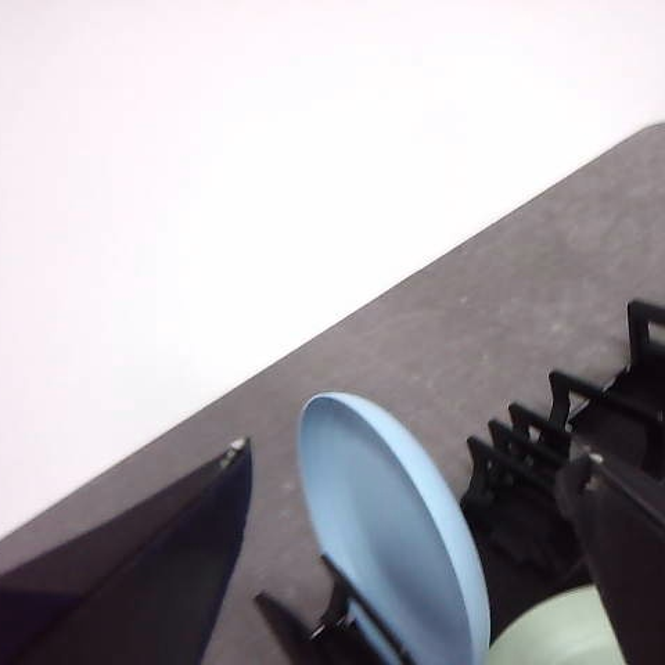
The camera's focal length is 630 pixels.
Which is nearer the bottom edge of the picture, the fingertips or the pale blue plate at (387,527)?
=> the pale blue plate at (387,527)
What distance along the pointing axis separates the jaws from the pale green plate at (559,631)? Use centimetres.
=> 20.1 cm
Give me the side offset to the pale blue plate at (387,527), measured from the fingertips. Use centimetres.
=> left: 1.6 cm
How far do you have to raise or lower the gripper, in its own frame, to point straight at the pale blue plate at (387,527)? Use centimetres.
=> down: 20.1 cm
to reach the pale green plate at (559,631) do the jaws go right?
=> yes
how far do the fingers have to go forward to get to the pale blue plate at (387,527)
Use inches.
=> 9.4 in
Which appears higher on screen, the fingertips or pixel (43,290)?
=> pixel (43,290)
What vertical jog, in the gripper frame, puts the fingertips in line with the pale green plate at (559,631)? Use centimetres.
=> down: 25.2 cm
